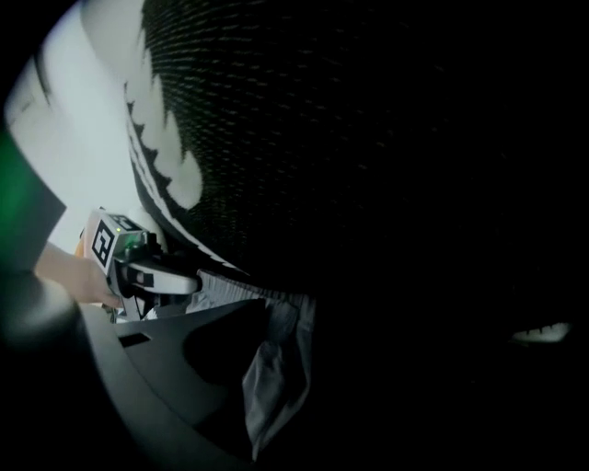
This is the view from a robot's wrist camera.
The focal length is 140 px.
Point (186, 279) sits 139 millimetres from the camera.
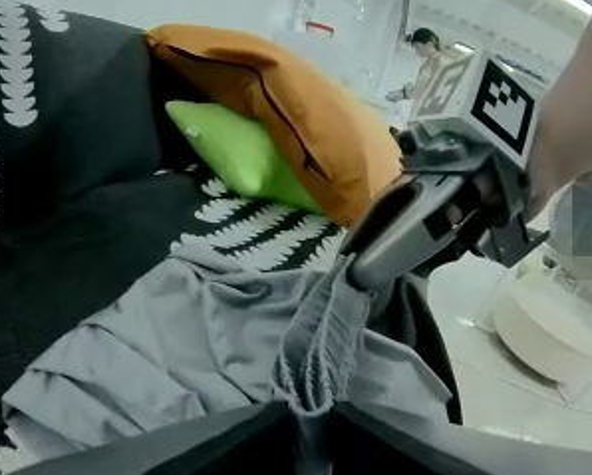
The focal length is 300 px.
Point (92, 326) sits 192 millimetres from the camera.
